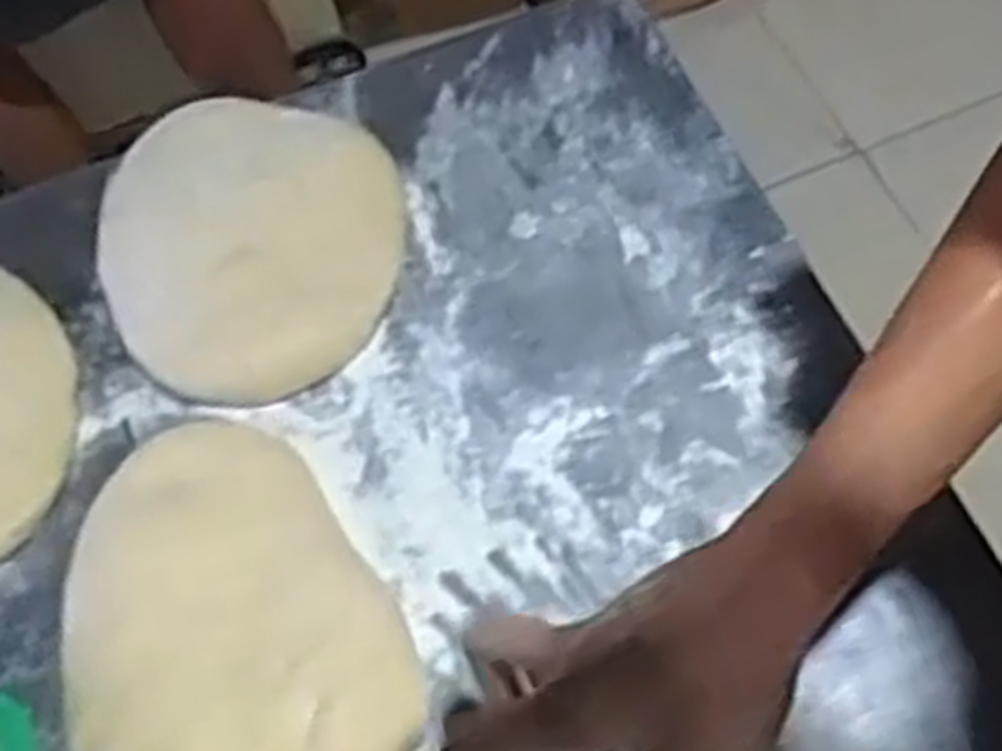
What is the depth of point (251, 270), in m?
0.711
